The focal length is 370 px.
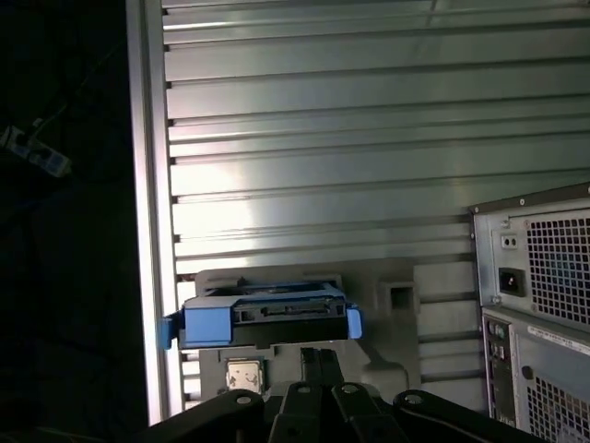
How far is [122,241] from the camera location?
3.944 feet

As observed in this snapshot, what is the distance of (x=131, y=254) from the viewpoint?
1.201m

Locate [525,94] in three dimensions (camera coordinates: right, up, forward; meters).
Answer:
(0.246, 0.140, 0.384)

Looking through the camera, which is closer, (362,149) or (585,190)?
(585,190)

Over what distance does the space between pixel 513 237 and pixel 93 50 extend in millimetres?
1399

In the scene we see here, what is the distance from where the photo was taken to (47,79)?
1.212 metres

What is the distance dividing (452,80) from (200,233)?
30.9 centimetres

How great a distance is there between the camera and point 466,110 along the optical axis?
1.255 ft

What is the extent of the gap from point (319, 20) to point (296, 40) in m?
0.033

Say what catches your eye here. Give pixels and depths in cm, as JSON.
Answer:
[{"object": "ribbed aluminium table", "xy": [323, 138], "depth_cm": 37.9}, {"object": "disk", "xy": [266, 313], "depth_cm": 21.5}]

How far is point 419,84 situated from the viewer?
383mm

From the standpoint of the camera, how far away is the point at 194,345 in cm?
20.9

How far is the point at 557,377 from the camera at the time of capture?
0.263 metres

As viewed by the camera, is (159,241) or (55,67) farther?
(55,67)

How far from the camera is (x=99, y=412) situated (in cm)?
118.6

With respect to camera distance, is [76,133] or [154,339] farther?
[76,133]

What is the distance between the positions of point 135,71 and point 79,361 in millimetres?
1147

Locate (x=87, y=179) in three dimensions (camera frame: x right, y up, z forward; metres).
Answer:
(-0.693, 0.156, 1.206)
